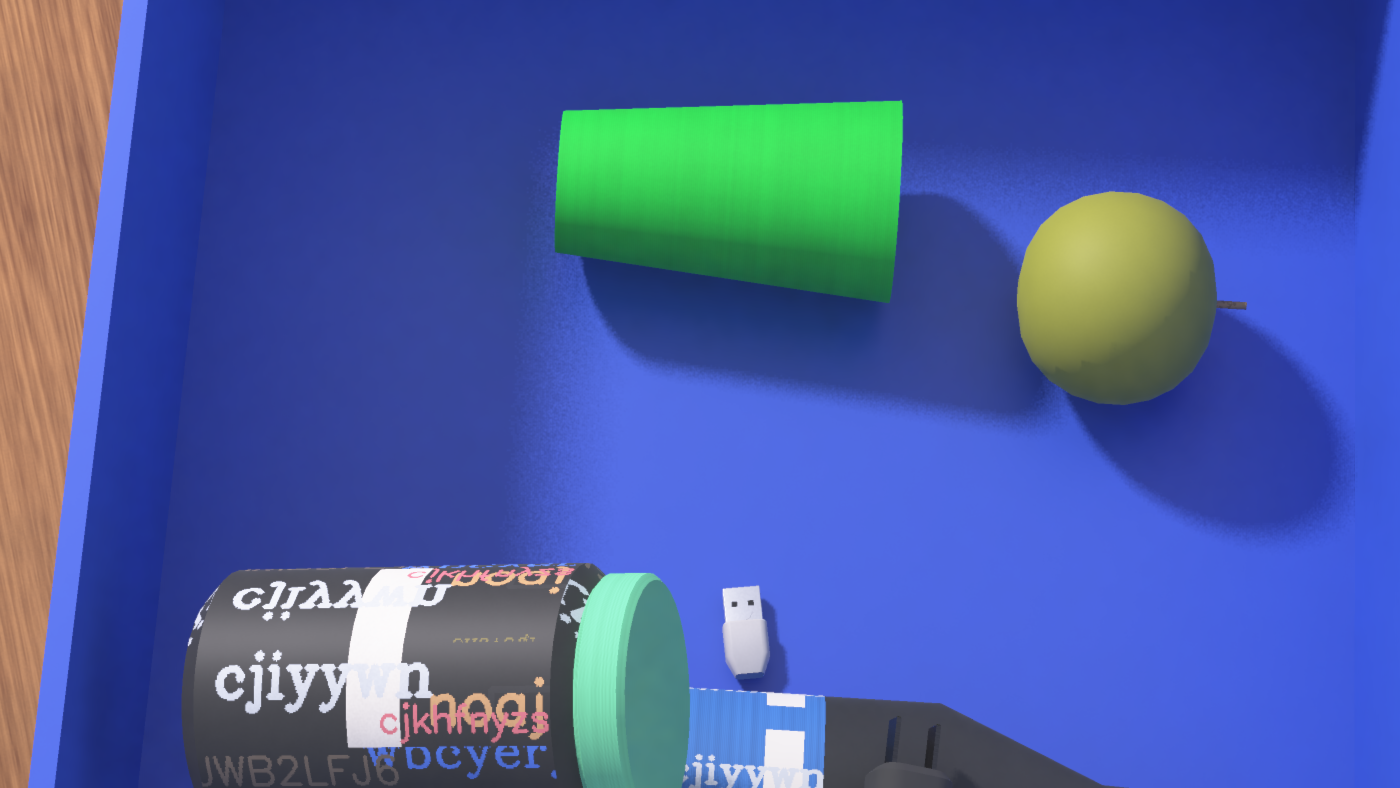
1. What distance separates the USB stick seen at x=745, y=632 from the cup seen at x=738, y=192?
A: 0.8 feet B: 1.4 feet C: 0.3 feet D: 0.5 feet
D
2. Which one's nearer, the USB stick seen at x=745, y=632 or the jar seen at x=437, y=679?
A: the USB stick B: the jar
B
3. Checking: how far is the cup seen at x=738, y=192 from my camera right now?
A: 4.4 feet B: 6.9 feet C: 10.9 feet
A
